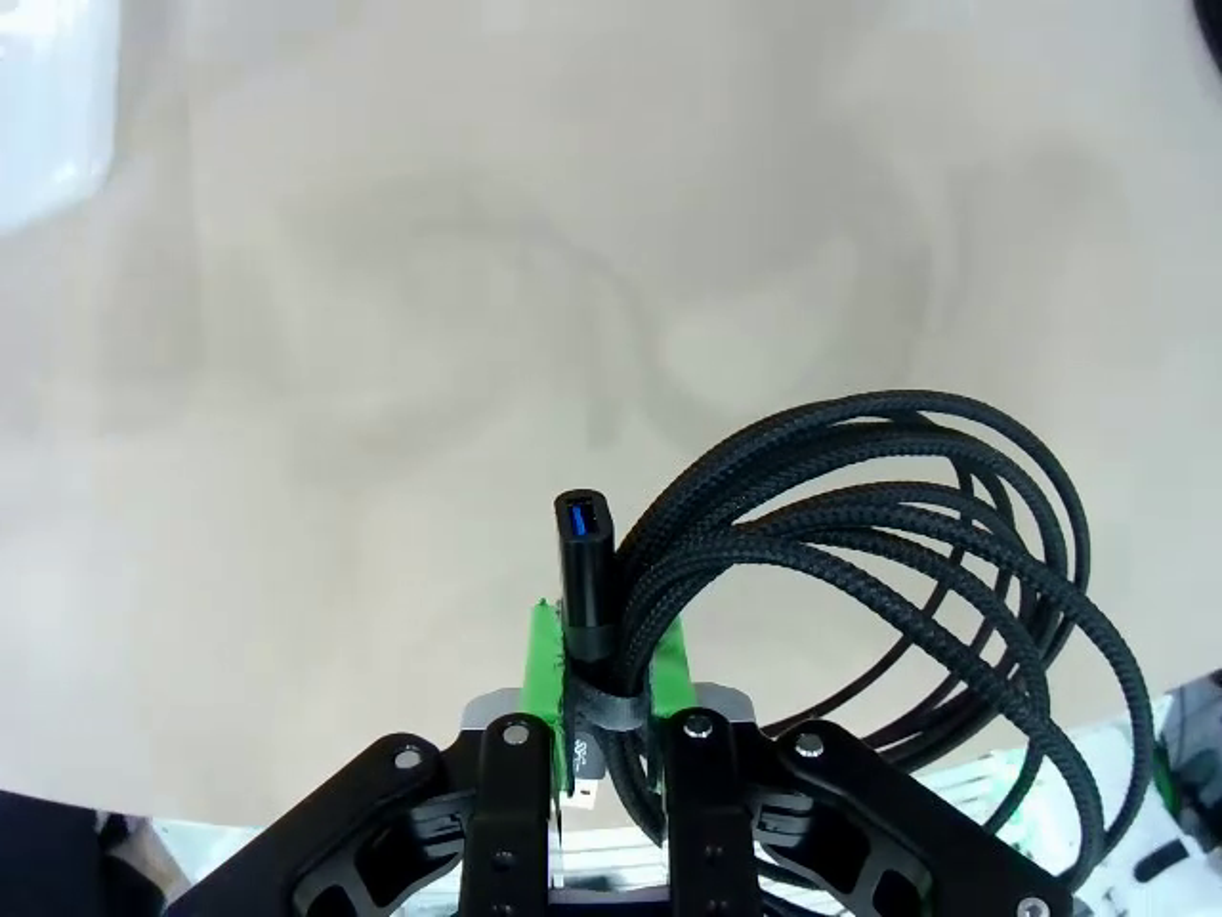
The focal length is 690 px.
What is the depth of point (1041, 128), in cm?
23.4
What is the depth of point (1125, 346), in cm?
26.8
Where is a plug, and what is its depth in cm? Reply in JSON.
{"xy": [587, 554], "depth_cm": 13.0}
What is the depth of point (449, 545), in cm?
28.6
